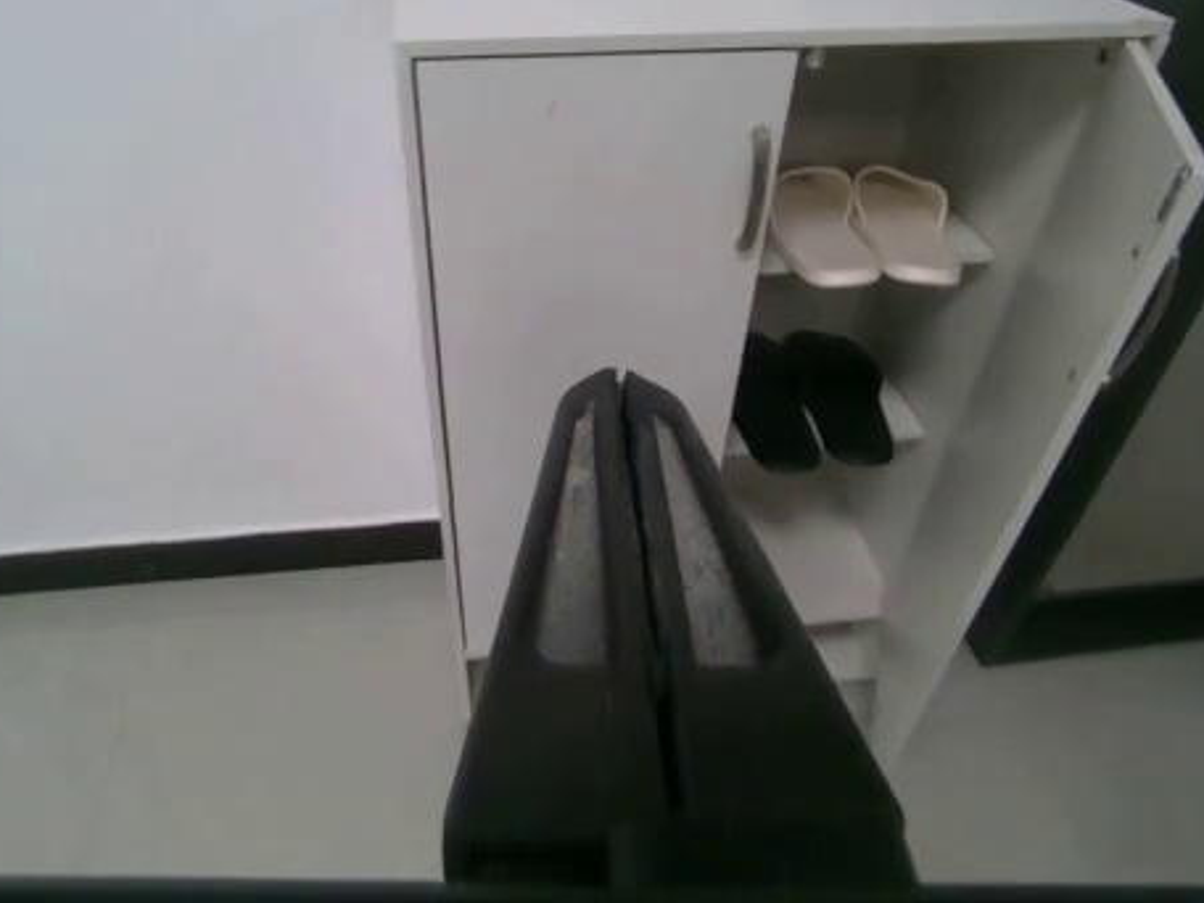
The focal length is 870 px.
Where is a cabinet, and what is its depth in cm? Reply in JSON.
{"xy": [582, 244], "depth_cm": 63.9}
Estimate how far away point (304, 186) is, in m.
0.888
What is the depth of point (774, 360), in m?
0.992
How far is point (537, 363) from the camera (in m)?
0.704
